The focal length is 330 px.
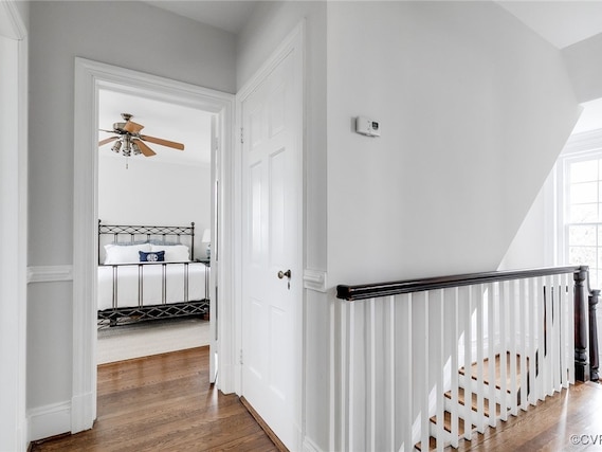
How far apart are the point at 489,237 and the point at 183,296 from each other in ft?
11.5

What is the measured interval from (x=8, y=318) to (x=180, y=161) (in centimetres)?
495

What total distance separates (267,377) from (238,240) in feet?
3.08

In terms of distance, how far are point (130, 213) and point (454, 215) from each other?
18.2ft

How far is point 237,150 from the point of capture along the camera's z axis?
2.38 m

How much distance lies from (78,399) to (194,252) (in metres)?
4.62

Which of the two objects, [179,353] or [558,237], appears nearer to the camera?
[179,353]

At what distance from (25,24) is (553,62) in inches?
141

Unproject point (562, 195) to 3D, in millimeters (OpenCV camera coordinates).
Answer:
(3077, -361, 3889)

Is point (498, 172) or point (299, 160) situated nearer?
point (299, 160)

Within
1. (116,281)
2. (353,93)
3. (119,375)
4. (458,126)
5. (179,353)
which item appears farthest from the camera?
(116,281)

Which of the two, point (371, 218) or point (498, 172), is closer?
point (371, 218)

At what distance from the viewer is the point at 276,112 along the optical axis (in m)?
1.92

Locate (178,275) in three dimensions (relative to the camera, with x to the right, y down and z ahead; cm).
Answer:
(-157, 64, 418)

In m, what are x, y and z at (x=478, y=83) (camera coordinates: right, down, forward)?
(1.14, -0.92, 2.12)

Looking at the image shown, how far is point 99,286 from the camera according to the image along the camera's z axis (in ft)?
12.2

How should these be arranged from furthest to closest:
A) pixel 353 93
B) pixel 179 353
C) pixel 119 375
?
1. pixel 179 353
2. pixel 119 375
3. pixel 353 93

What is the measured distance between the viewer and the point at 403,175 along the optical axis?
1741 millimetres

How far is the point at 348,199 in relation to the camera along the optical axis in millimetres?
1540

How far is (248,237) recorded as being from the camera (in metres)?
2.28

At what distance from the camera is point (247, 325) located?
228cm

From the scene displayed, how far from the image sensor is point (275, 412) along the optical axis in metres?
1.90

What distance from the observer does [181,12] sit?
7.30 feet
